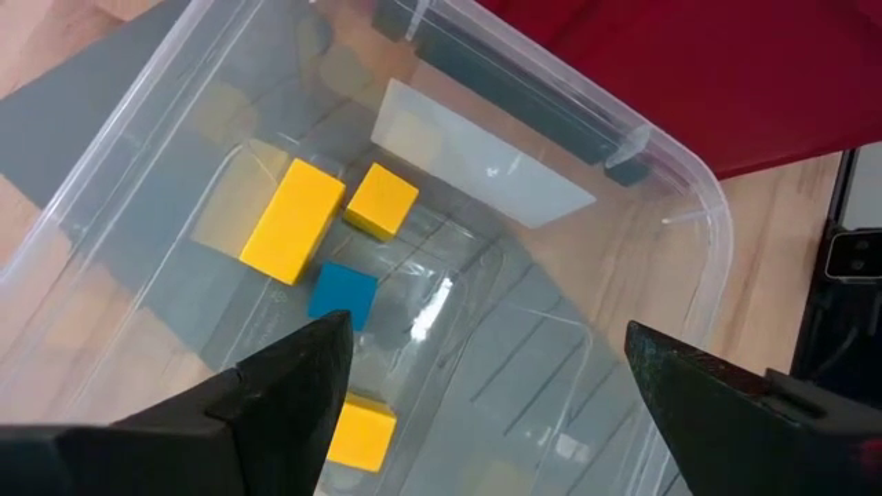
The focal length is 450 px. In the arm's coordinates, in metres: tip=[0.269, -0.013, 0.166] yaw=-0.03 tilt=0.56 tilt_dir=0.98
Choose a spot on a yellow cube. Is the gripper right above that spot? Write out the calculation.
Yellow cube: at (379, 203)
Where the gripper would land: (374, 315)
Gap right in the picture ~ -0.003 m
Gap up in the picture ~ 0.062 m
Picture right, in the arm's axes = (cos(yaw), sin(yaw)) = (cos(-0.03), sin(-0.03)) = (1.000, -0.030)
Picture up, in the arm's axes = (-sin(yaw), cos(yaw)) = (0.030, 1.000)
Move = gap right * picture right + gap up * picture up = -0.003 * (1.000, -0.030) + 0.062 * (0.030, 1.000) = (-0.001, 0.062) m
Goal = tip + move = (0.269, -0.013) + (-0.001, 0.062) = (0.268, 0.049) m
Distance to move = sqrt((-0.001)**2 + 0.062**2) = 0.062 m
Lined up (within 0.02 m)? 0.062 >= 0.02, so no
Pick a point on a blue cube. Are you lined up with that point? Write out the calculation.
Blue cube: at (339, 292)
Where the gripper would land: (374, 315)
Gap right in the picture ~ -0.022 m
Gap up in the picture ~ 0.013 m
Picture right, in the arm's axes = (cos(yaw), sin(yaw)) = (cos(-0.03), sin(-0.03)) = (1.000, -0.030)
Picture up, in the arm's axes = (-sin(yaw), cos(yaw)) = (0.030, 1.000)
Move = gap right * picture right + gap up * picture up = -0.022 * (1.000, -0.030) + 0.013 * (0.030, 1.000) = (-0.022, 0.014) m
Goal = tip + move = (0.269, -0.013) + (-0.022, 0.014) = (0.247, 0.001) m
Distance to move = sqrt((-0.022)**2 + 0.014**2) = 0.026 m
Lined up (within 0.02 m)? 0.026 >= 0.02, so no
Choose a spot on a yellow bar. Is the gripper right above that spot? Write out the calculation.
Yellow bar: at (294, 219)
Where the gripper would land: (374, 315)
Gap right in the picture ~ -0.049 m
Gap up in the picture ~ 0.051 m
Picture right, in the arm's axes = (cos(yaw), sin(yaw)) = (cos(-0.03), sin(-0.03)) = (1.000, -0.030)
Picture up, in the arm's axes = (-sin(yaw), cos(yaw)) = (0.030, 1.000)
Move = gap right * picture right + gap up * picture up = -0.049 * (1.000, -0.030) + 0.051 * (0.030, 1.000) = (-0.047, 0.052) m
Goal = tip + move = (0.269, -0.013) + (-0.047, 0.052) = (0.222, 0.039) m
Distance to move = sqrt((-0.047)**2 + 0.052**2) = 0.070 m
Lined up (within 0.02 m)? 0.070 >= 0.02, so no
